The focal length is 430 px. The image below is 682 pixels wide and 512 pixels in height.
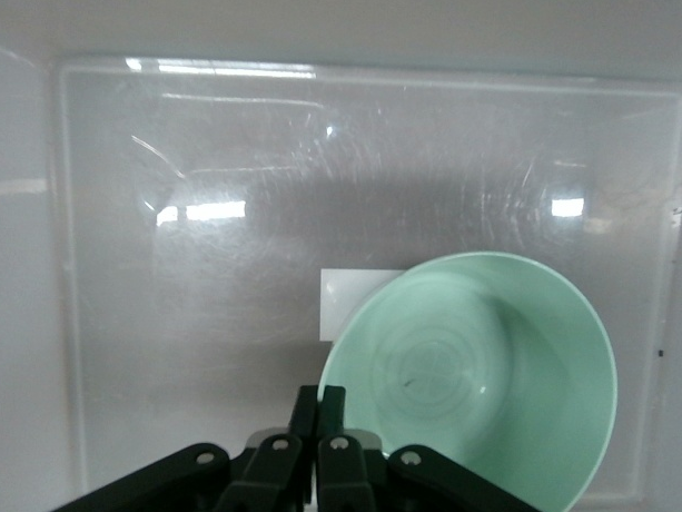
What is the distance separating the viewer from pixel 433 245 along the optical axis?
21.0cm

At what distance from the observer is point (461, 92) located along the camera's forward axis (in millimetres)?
201

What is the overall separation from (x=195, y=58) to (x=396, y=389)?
0.180 meters

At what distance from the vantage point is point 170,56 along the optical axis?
0.631 ft

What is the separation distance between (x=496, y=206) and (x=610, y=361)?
84 millimetres

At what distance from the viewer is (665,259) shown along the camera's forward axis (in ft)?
0.699

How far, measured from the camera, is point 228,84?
0.196 m

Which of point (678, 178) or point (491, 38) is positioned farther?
point (678, 178)

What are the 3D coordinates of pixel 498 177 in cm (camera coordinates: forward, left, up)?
(20.6, -7.6, 3.8)

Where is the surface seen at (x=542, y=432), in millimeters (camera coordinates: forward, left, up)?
(184, -88, -77)

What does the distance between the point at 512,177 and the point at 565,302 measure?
6.8cm

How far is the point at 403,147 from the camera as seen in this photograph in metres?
0.203

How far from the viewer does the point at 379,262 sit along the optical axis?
21.0cm

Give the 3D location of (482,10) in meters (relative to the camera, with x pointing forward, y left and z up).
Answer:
(0.182, -0.060, 0.104)

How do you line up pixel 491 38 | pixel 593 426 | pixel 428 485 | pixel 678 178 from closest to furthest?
pixel 428 485
pixel 593 426
pixel 491 38
pixel 678 178

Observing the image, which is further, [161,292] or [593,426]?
[161,292]

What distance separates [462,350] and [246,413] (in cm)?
11.3

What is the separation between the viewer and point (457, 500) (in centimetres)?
9.2

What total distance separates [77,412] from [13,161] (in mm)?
121

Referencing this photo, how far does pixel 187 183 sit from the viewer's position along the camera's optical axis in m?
0.202

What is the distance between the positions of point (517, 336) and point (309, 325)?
0.100 metres

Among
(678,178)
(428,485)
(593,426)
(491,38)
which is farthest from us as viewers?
(678,178)
